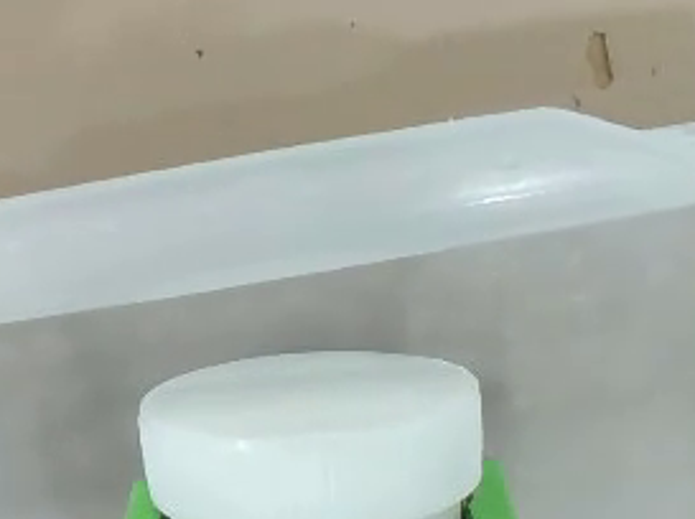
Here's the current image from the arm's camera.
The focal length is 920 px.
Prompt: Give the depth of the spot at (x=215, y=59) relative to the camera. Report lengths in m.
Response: 0.155

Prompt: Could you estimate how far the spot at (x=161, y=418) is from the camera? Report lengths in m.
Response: 0.129

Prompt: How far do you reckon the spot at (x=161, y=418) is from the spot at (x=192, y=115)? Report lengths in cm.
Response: 5.5

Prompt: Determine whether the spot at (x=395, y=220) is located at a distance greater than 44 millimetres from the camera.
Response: yes

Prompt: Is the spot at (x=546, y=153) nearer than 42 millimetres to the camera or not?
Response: no

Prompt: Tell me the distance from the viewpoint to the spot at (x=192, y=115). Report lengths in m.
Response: 0.157

